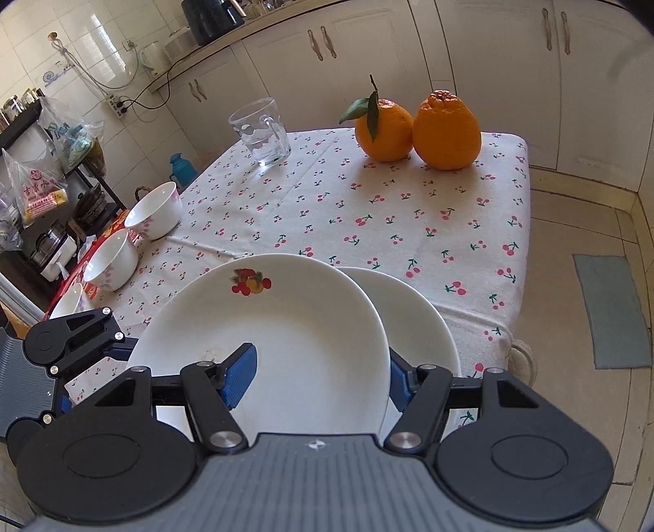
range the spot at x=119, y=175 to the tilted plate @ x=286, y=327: 187.6 cm.
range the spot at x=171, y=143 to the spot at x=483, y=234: 201.8 cm.
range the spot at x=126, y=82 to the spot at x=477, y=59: 184.5 cm.
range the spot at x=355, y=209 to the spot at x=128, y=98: 185.7 cm.
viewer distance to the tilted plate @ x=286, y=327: 17.7 cm.
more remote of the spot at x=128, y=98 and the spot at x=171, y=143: The spot at x=171, y=143.
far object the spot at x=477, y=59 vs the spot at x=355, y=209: The spot at x=477, y=59.
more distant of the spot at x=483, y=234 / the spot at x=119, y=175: The spot at x=119, y=175.
